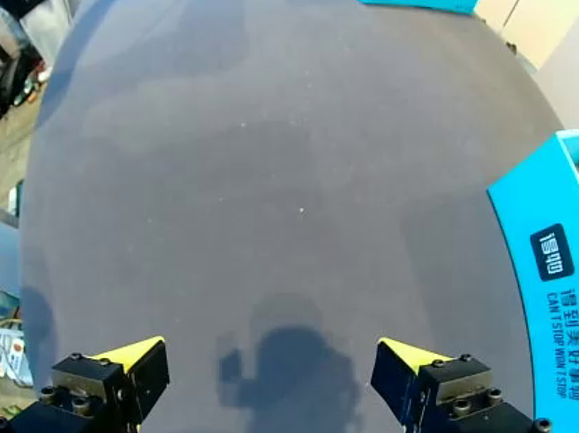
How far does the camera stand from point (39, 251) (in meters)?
0.28

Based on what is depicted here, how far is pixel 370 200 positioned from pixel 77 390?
30.1 centimetres

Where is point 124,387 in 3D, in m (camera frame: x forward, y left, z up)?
(0.068, 0.051, -0.052)

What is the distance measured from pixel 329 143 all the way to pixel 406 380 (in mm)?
286

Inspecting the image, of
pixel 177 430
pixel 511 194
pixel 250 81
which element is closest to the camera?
pixel 177 430

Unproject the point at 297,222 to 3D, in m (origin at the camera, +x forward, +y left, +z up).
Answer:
(0.300, -0.009, -0.006)

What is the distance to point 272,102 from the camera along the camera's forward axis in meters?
0.35

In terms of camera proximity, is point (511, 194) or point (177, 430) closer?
point (177, 430)

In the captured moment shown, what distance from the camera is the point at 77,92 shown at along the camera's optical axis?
1.233 feet

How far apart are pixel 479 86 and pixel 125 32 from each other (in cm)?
65.3

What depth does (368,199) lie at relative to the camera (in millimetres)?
310

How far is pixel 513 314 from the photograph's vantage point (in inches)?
10.49

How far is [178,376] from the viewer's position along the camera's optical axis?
0.25 meters

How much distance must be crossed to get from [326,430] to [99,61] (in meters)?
0.66

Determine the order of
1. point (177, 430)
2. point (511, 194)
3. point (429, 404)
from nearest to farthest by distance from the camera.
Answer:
point (429, 404) → point (177, 430) → point (511, 194)

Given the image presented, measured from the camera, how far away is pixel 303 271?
0.28m

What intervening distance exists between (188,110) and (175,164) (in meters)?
0.08

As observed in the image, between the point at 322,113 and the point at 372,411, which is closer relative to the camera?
the point at 372,411

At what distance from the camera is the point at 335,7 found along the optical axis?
0.43 metres

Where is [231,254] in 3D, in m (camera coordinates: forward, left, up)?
(0.289, 0.059, -0.038)

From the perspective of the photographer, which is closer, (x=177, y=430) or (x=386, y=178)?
(x=177, y=430)

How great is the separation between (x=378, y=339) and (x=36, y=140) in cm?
58.1

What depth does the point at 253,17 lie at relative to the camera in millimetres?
421
